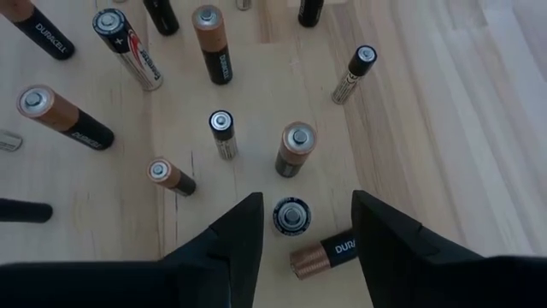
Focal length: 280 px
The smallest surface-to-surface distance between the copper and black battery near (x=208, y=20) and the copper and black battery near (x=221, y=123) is 36 millimetres.
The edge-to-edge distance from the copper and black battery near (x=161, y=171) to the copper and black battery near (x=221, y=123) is 19 millimetres.
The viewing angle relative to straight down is 16 degrees.
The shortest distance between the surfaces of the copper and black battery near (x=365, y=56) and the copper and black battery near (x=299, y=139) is 43 millimetres.
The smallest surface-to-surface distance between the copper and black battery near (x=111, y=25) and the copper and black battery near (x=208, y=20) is 27 millimetres.
